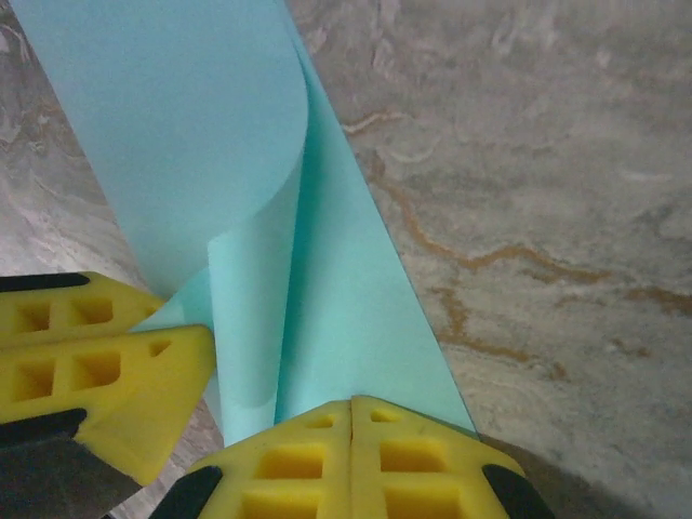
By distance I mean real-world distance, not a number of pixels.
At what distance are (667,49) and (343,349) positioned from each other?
0.228 ft

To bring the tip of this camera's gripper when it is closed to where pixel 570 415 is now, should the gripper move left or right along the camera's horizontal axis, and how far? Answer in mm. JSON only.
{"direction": "right", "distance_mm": 32}

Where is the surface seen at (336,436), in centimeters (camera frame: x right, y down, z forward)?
(-0.2, 3.0, 7.3)

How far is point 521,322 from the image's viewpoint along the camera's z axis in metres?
0.063

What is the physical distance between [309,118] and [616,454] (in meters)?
0.071

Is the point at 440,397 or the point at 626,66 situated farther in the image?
the point at 440,397

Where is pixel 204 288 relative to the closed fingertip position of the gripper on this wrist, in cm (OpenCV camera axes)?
(-4.0, -2.8, 2.1)

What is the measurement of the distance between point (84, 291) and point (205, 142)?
0.056 metres

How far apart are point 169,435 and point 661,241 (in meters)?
0.114

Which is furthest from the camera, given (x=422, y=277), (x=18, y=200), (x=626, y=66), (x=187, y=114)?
(x=18, y=200)

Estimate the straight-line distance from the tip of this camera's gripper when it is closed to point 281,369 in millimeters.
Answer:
22

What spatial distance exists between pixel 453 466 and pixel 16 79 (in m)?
0.191

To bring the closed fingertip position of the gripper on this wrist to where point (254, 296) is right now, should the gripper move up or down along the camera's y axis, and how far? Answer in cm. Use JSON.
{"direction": "up", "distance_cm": 2.8}

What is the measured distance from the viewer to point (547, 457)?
68 millimetres

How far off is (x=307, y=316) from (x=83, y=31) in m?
0.100

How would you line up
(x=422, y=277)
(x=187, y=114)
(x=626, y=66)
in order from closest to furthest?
(x=626, y=66) → (x=422, y=277) → (x=187, y=114)

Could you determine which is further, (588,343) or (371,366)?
(371,366)

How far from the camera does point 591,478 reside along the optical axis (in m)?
0.064

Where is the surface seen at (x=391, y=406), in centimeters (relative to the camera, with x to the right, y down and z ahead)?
(0.9, 2.9, 8.5)

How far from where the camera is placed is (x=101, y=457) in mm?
94

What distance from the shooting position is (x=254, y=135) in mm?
85

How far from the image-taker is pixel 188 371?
0.362 feet

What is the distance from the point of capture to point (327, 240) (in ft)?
0.265

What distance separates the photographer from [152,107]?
0.343 ft

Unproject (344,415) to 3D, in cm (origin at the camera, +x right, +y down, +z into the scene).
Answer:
(-0.1, 3.0, 8.1)

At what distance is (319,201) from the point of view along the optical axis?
0.258ft

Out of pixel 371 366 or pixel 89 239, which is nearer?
pixel 371 366
